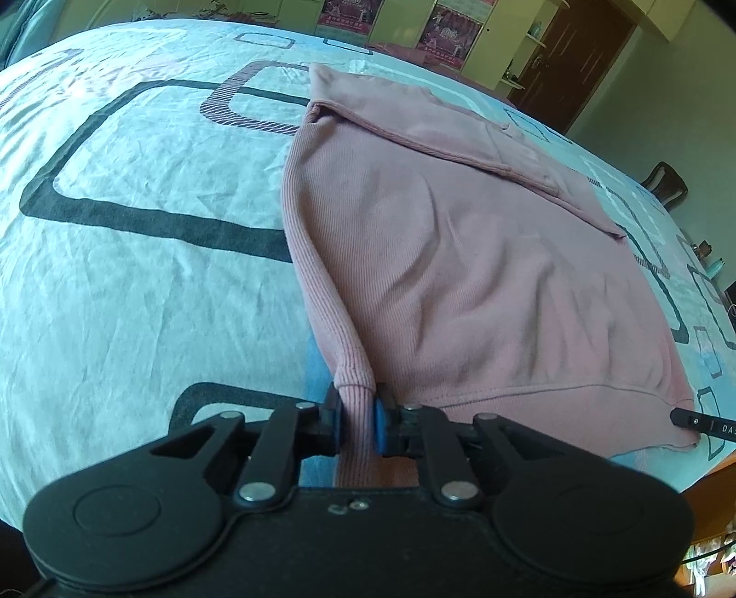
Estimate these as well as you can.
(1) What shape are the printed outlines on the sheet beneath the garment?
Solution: Rectangles with rounded corners
(2) Quick one: depth of the pink ribbed garment seen at (460, 275)? Measure in cm. No need to be exact.
Solution: Around 22 centimeters.
(3) Which has more distance from the camera: the bed seen at (137, 275) or the point at (450, 473)?
Solution: The bed seen at (137, 275) lies farther out.
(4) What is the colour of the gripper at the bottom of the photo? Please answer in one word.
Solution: Black
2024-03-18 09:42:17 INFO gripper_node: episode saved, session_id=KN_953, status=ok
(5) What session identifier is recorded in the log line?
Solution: KN_953
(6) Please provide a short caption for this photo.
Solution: A robotic gripper holds the edge of a folded garment lying on a patterned sheet.
